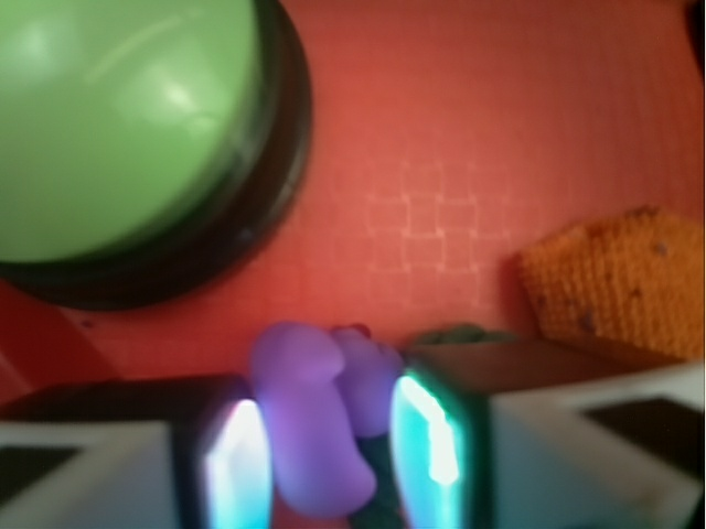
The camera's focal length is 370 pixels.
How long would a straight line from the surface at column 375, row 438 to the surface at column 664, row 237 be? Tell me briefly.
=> About 7.0 cm apart.
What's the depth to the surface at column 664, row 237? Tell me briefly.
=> Depth: 6.4 cm.
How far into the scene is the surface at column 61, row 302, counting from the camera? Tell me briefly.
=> 7.1 cm from the camera.
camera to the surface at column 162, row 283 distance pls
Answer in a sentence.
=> The surface at column 162, row 283 sits about 6.8 cm away.
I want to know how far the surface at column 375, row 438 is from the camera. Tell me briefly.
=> Depth: 7.5 cm.
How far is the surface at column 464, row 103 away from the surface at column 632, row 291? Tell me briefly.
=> Looks like 5.5 cm.
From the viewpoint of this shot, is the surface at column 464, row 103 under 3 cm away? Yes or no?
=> No
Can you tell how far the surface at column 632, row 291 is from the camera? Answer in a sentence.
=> Its depth is about 6.3 cm.
